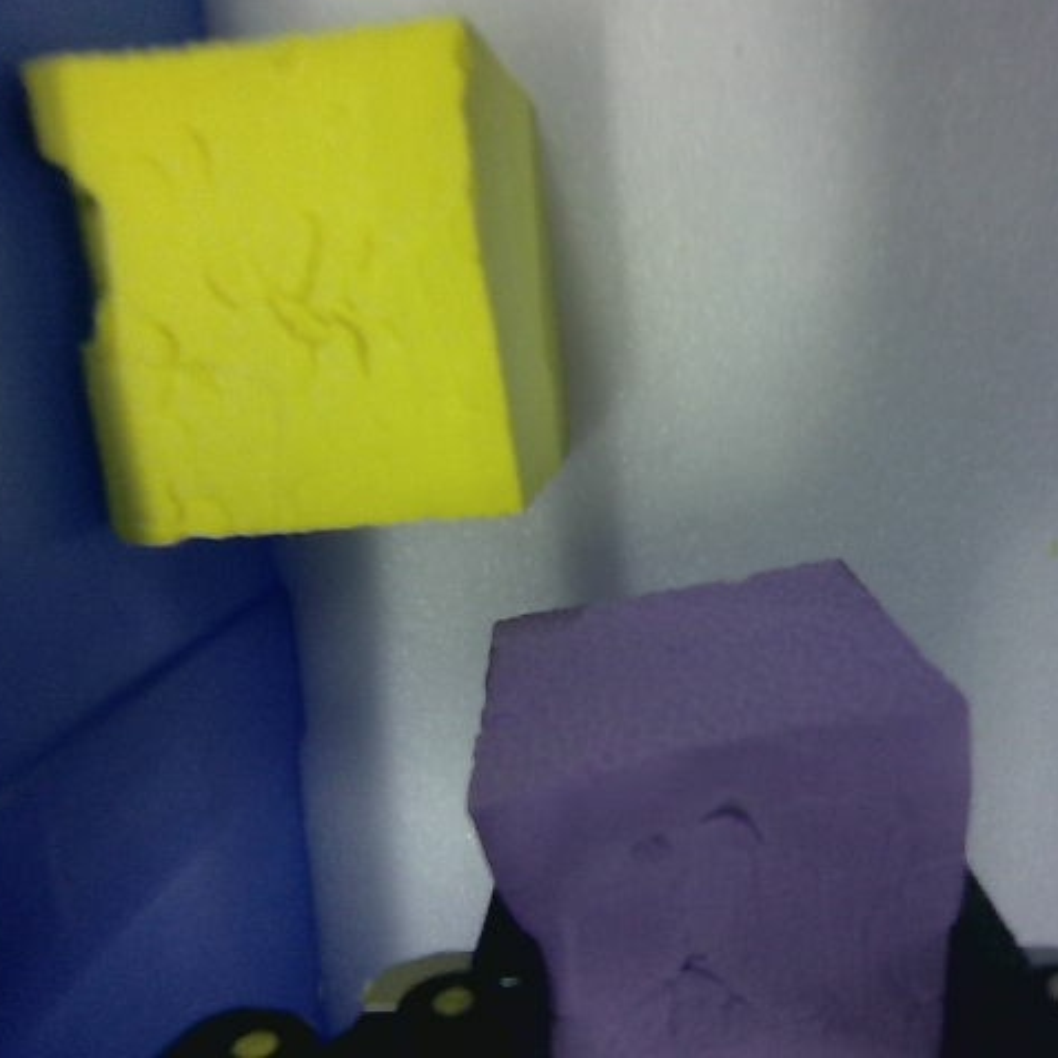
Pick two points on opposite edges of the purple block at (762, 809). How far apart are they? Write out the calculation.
Real size: about 5.8 cm
Edge pixels: (471, 809), (965, 809)
Size in pixels = 965 - 471 = 494 px
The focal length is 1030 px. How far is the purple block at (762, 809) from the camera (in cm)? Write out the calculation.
Distance = focal length * real size / size in pixels = 1030 * 5.8 / 494 = 12.1 cm
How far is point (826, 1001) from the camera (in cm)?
12.5
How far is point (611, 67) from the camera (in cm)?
20.6
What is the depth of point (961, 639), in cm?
22.6
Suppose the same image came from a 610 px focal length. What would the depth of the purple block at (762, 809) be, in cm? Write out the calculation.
Distance = focal length * real size / size in pixels = 610 * 5.8 / 494 = 7.2 cm
